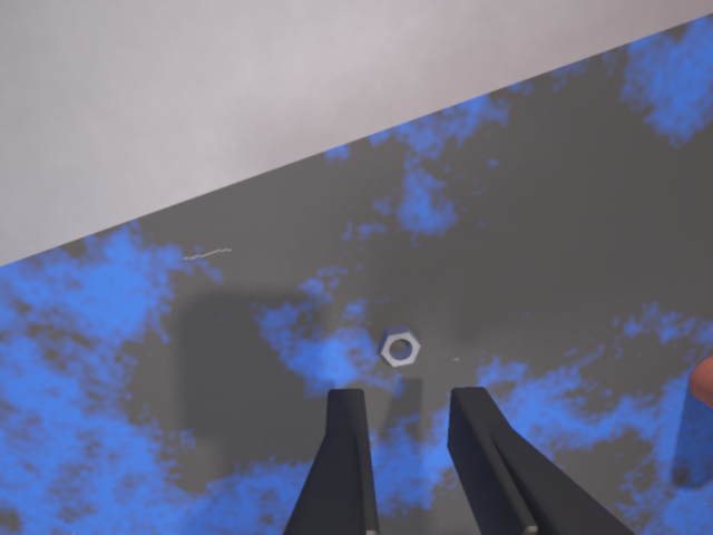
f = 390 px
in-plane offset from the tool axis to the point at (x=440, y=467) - Right 1 inch, down 2 inches
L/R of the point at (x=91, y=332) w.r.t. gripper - Left
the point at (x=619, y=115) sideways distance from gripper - Right 3 inches
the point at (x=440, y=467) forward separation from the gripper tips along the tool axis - 2 inches
